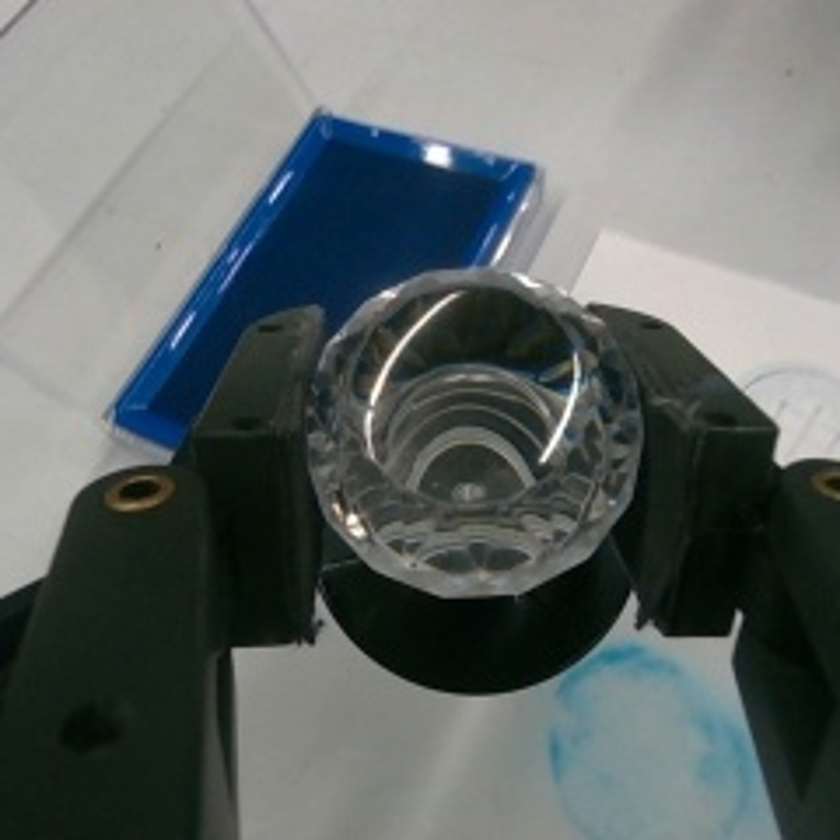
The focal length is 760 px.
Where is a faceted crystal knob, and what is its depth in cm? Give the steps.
Location: (477, 428)
Edge pixels: (476, 271), (476, 596)
Size in the image = 596 - 271 = 325 px
Real size ≈ 4.1 cm
Distance from the camera = focal length × real size / size in the image = 760 × 4.1 / 325 = 9.6 cm
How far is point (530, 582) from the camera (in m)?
0.089
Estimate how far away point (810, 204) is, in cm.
24.2
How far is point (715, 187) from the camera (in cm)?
25.1
